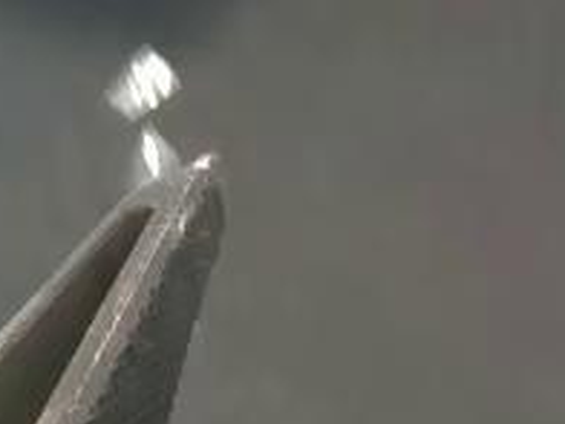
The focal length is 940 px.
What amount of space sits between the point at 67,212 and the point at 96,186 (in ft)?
0.055

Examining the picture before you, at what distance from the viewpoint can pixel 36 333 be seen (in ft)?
0.340

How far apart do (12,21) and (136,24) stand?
60mm

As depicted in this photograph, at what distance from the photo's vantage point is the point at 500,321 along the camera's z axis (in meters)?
0.355

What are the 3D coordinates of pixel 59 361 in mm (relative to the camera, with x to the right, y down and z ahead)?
(-22, 16, 104)

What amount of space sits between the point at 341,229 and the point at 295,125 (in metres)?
0.048

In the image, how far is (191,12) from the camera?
422 millimetres

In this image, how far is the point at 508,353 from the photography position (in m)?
0.352

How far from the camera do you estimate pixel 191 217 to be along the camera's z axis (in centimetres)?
12.2

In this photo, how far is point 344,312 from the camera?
379mm

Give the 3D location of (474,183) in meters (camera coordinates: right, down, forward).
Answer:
(0.076, -0.011, 0.366)

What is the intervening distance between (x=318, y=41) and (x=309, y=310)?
4.40 inches

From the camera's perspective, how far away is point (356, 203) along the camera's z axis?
15.10 inches

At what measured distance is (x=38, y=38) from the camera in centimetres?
44.6

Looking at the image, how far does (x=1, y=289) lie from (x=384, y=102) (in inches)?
7.26

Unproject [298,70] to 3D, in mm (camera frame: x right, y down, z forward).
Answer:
(9, -59, 401)

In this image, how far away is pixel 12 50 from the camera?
1.476 feet
